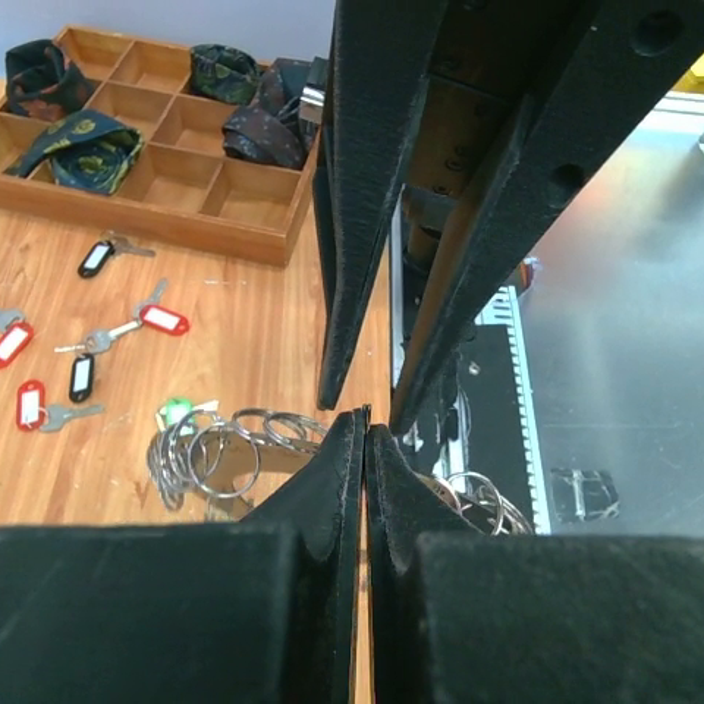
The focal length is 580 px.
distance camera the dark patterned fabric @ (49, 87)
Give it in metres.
0.601 m.

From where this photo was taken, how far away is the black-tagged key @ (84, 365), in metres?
0.504 m.

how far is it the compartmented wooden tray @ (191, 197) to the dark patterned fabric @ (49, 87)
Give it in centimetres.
18.6 cm.

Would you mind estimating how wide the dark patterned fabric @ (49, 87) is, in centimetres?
7.8 cm.

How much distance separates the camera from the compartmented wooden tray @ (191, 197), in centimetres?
62.0 cm.

